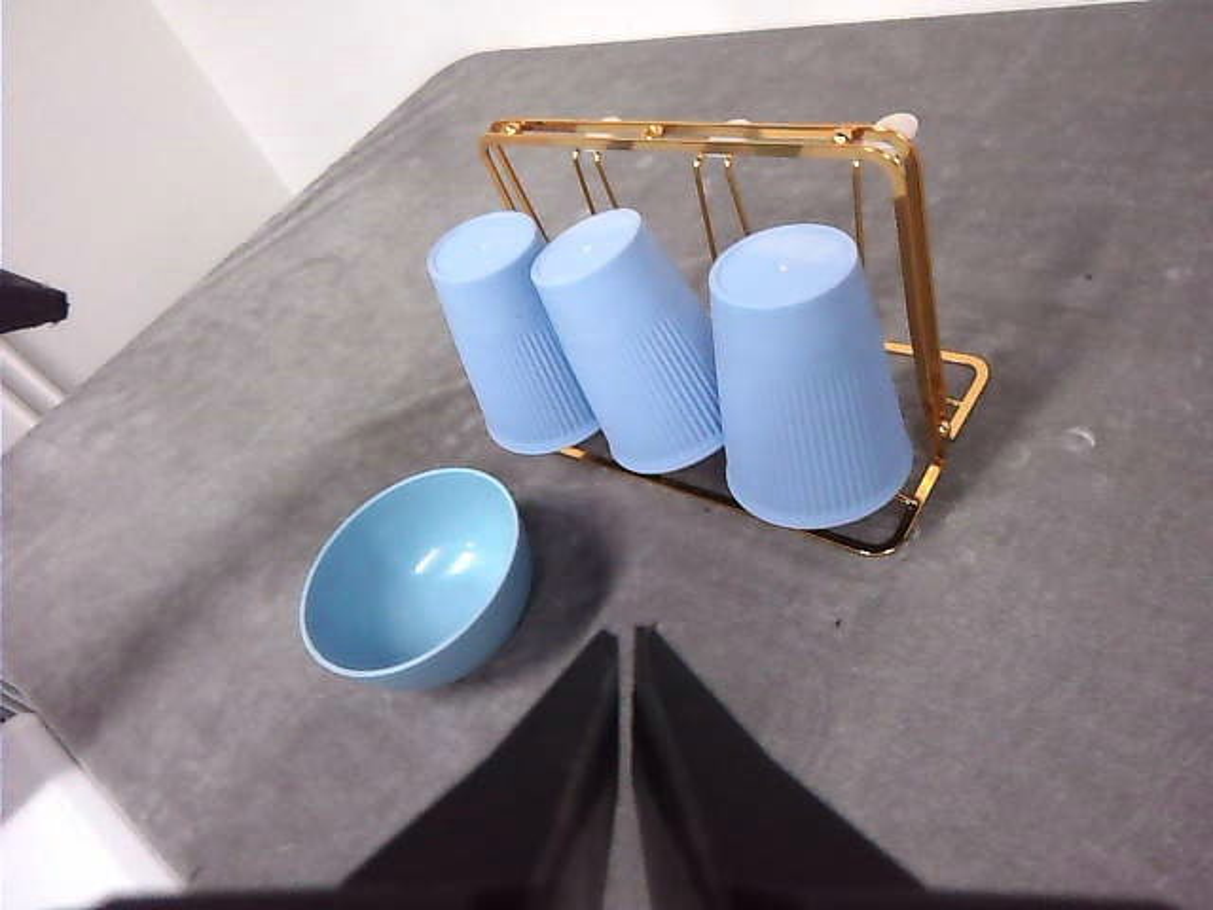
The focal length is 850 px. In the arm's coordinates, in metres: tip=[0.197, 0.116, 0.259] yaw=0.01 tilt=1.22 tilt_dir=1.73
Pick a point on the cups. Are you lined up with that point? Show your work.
Cups: pixel (806, 378)
Spot straight below the gripper: below the image
Gap right in the image ≈ 0.029 m
Gap up in the image ≈ 0.183 m
Image right, in the arm's axes = (cos(yaw), sin(yaw)) = (cos(0.01), sin(0.01)) = (1.000, 0.010)
Image up, in the arm's axes = (-sin(yaw), cos(yaw)) = (-0.010, 1.000)
Move = gap right · image right + gap up · image up = 0.029 · (1.000, 0.010) + 0.183 · (-0.010, 1.000) = (0.027, 0.183) m
New position = tip + move = (0.197, 0.116) + (0.027, 0.183) = (0.224, 0.299) m
Distance to move = √(0.027² + 0.183²) = 0.185 m
Lined up (within 0.02 m)? 0.185 ≥ 0.02, so no
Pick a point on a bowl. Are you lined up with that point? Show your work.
Bowl: pixel (414, 575)
Spot straight below the gripper: below the image
Gap right in the image ≈ -0.206 m
Gap up in the image ≈ 0.229 m
Image right, in the arm's axes = (cos(yaw), sin(yaw)) = (cos(0.01), sin(0.01)) = (1.000, 0.010)
Image up, in the arm's axes = (-sin(yaw), cos(yaw)) = (-0.010, 1.000)
Move = gap right · image right + gap up · image up = -0.206 · (1.000, 0.010) + 0.229 · (-0.010, 1.000) = (-0.208, 0.227) m
New position = tip + move = (0.197, 0.116) + (-0.208, 0.227) = (-0.011, 0.343) m
Distance to move = √((-0.208)² + 0.227²) = 0.308 m
Lined up (within 0.02 m)? 0.308 ≥ 0.02, so no
